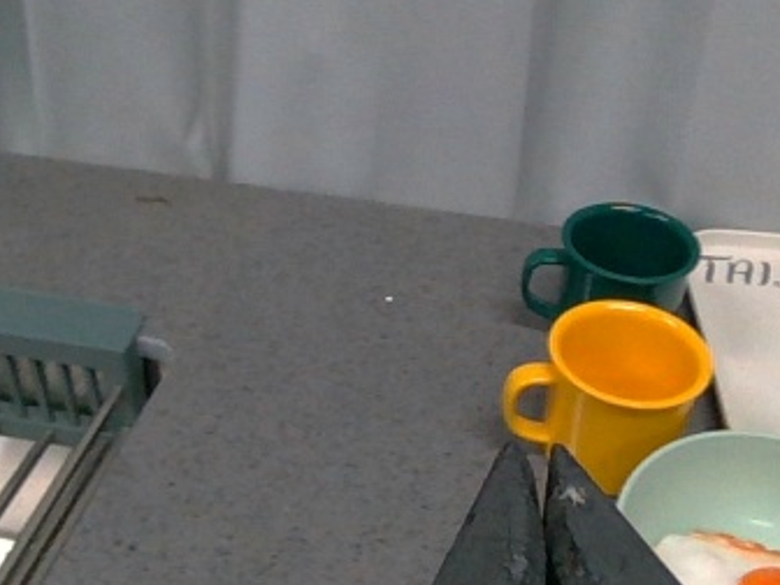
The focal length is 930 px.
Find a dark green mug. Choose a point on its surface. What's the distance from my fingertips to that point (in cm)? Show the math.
Where the fingertips would meet: at (529, 474), depth ≈ 10.2 cm
Dark green mug: at (625, 251), depth ≈ 53.6 cm
Forward = object depth − fingertip depth = 53.6 − 10.2 = 43.4 cm
Right of the fingertips ≈ 10.0 cm
Down from the fingertips ≈ -5.0 cm
Distance = √(forward² + right² + down²) = √(43.4² + 10.0² + (-5.0)²) = 44.8 cm
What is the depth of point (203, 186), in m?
0.671
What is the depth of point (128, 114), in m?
0.651
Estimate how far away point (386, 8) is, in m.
0.574
